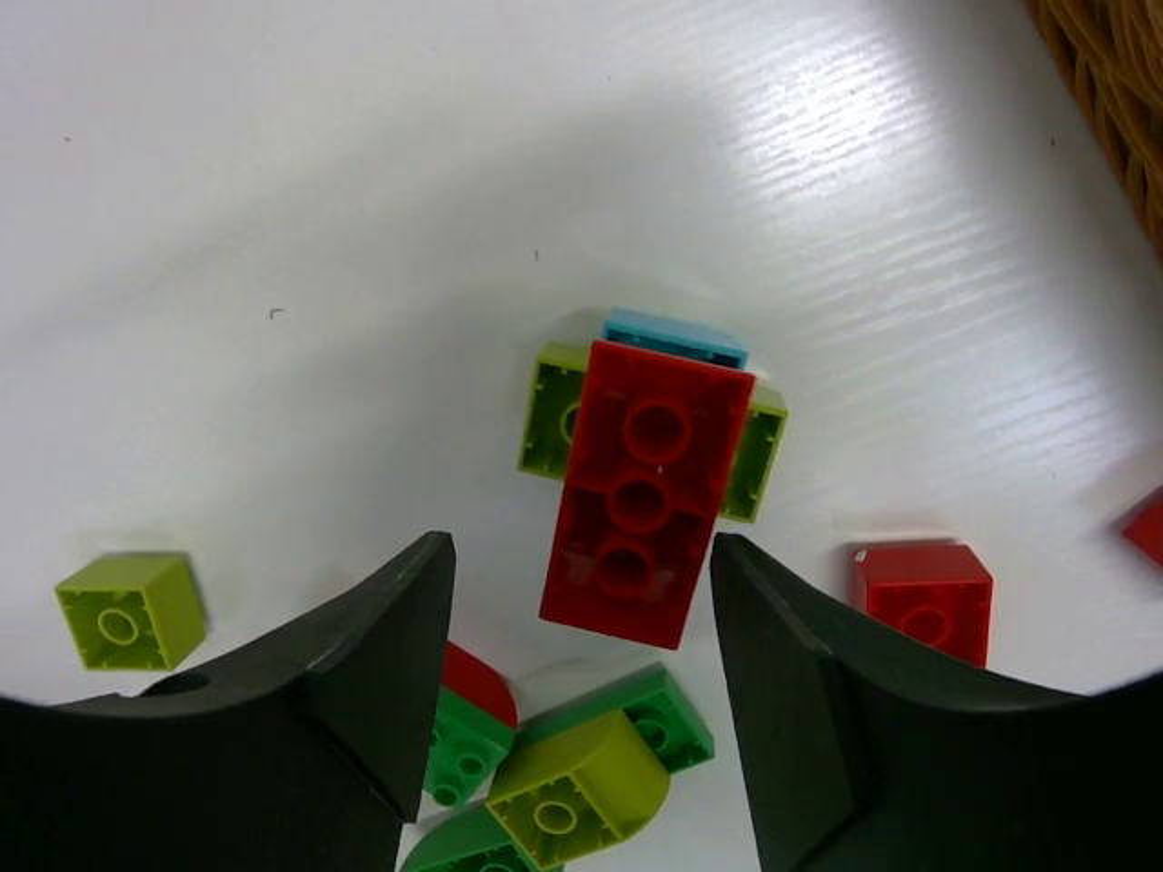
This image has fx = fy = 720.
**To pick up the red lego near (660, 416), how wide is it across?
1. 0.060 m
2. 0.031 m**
2

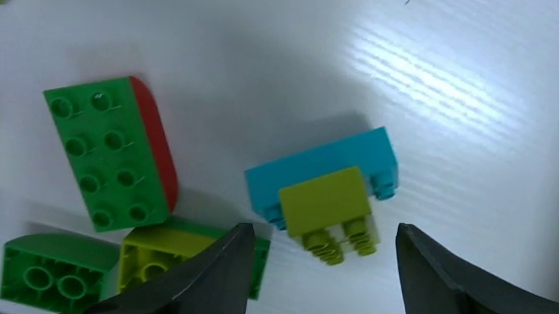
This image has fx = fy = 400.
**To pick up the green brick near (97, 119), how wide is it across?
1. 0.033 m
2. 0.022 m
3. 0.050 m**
1

